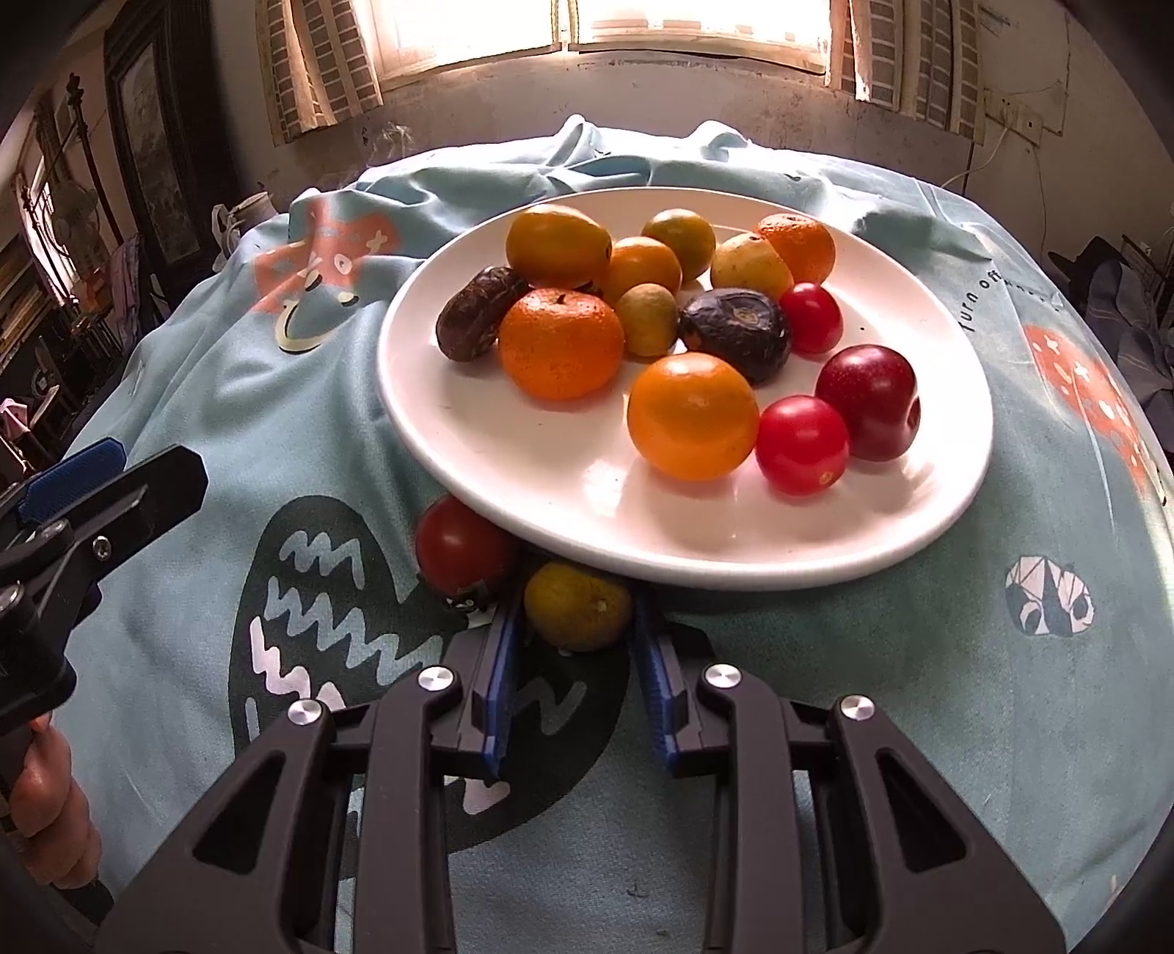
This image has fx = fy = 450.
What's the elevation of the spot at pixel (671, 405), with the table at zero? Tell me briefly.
It's 1.2 inches up.
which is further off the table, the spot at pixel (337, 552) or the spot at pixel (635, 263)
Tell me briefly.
The spot at pixel (635, 263) is higher.
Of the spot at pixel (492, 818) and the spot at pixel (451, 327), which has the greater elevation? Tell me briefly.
The spot at pixel (451, 327) is higher.
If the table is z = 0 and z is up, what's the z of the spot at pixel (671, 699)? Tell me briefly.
It's 1.4 inches up.
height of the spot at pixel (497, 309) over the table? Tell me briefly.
Its height is 1.2 inches.
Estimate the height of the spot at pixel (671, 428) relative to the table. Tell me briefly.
It's 1.0 inches up.
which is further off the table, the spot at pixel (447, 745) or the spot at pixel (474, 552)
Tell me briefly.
The spot at pixel (447, 745) is higher.
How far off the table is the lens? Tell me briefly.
The camera is at 4.8 inches.
